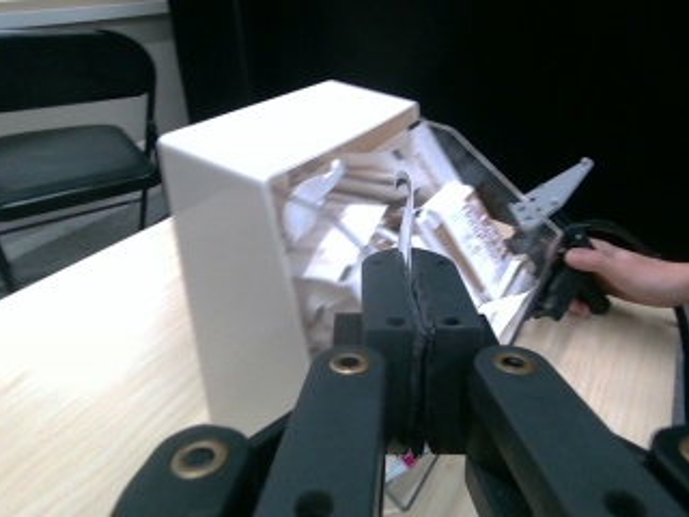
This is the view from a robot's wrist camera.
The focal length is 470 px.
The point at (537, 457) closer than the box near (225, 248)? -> yes
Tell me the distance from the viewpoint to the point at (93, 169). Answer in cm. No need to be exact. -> 121 centimeters
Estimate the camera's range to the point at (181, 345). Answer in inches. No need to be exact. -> 17 inches
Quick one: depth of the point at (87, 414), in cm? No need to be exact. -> 38 centimeters
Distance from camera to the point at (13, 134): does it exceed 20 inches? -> yes
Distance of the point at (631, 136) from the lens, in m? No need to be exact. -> 0.99 meters
